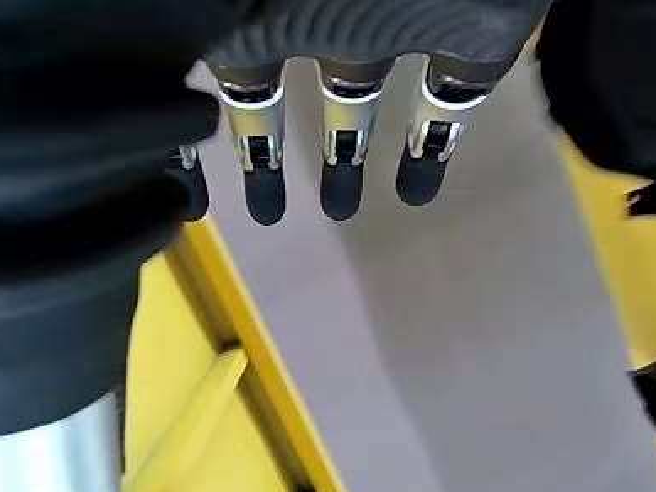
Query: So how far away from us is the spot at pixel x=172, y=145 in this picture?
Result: 6.2 centimeters.
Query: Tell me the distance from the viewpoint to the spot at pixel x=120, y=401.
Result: 7.4 centimeters.
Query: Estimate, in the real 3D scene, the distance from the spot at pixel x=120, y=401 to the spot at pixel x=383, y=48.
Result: 6.7 centimeters.
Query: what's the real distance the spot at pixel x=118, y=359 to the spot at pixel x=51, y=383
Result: 0.9 centimeters.
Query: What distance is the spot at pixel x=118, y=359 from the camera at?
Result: 6.9 centimeters.
